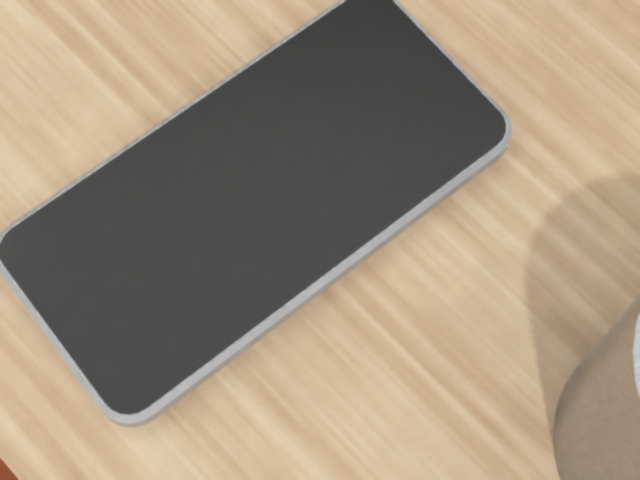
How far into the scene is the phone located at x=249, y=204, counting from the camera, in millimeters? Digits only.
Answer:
306
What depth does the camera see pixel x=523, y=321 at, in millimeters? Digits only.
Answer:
302
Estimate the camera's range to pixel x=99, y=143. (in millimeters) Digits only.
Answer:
322
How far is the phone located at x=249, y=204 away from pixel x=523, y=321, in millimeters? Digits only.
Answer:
83
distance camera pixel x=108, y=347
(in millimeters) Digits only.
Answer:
290
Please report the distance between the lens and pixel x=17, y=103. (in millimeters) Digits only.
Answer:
327
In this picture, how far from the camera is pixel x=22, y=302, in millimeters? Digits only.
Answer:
296
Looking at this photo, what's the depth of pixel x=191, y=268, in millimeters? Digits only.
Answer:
299
